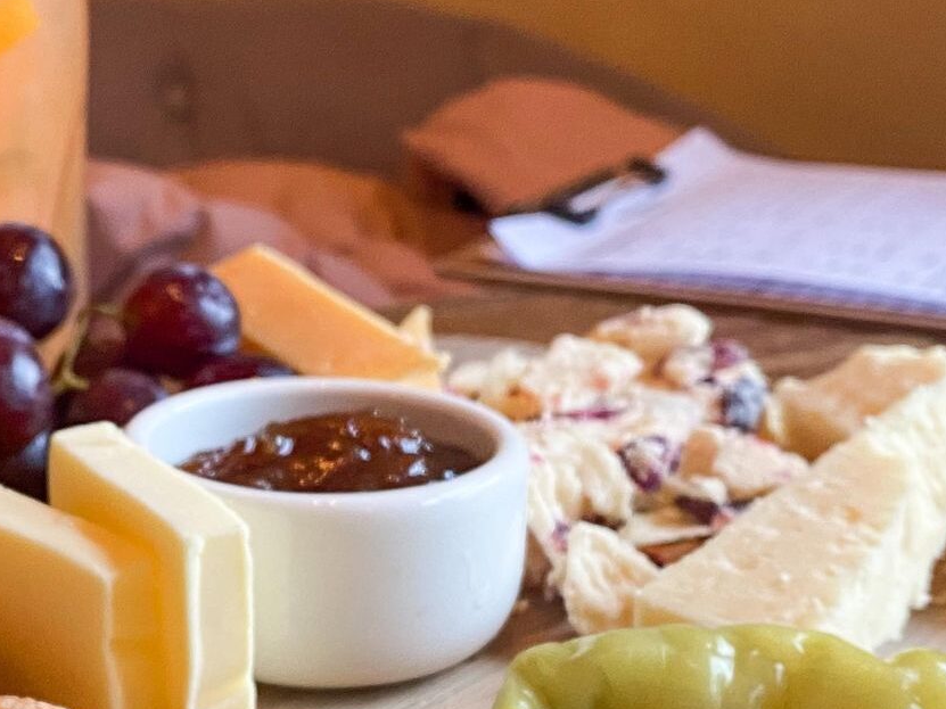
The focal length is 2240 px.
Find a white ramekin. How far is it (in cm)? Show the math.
Position in the image: (372, 541)
Edges: (154, 405), (503, 620)
Span in the image = √((503 − 154)² + (620 − 405)²) = 410 px
Actual span ≈ 5.9 cm
Depth = focal length × actual span / span in the image = 2240 × 5.9 / 410 = 32.2 cm
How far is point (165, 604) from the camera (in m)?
0.289
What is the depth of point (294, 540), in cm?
32.1
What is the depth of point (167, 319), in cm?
38.0
